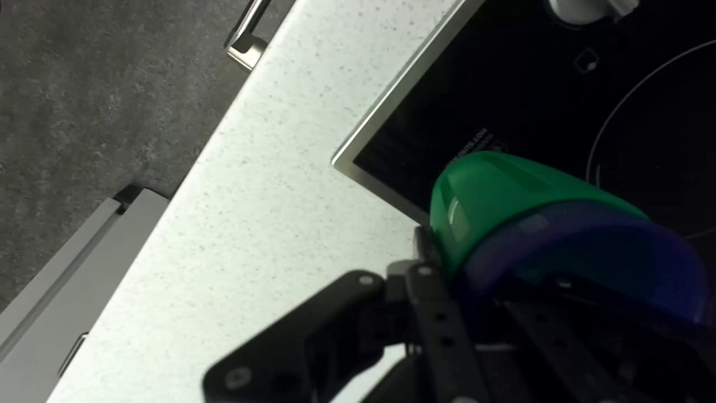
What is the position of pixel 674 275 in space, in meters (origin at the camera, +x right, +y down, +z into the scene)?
(0.106, 0.025, 0.139)

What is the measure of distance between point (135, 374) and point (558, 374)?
407 millimetres

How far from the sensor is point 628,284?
0.151 metres

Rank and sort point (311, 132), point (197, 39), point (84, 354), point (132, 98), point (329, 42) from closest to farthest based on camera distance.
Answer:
point (329, 42) → point (311, 132) → point (84, 354) → point (197, 39) → point (132, 98)

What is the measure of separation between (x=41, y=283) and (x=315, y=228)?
910mm

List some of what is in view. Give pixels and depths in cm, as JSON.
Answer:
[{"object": "cups", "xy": [503, 193], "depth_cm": 14.1}]

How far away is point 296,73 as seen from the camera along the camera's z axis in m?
0.239

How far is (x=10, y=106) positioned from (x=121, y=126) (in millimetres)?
307

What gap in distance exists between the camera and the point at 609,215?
11.9 centimetres

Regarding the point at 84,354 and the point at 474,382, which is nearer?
the point at 474,382

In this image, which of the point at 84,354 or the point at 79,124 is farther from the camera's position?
the point at 79,124

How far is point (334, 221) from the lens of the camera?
0.295m

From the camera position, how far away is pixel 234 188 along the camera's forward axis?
0.914 feet

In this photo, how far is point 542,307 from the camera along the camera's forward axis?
10.2 centimetres

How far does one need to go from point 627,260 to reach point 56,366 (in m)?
0.981

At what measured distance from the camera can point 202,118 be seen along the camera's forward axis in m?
1.199

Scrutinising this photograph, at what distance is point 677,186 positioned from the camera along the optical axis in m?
0.279

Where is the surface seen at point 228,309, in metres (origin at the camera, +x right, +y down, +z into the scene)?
(-0.108, 0.089, 0.339)
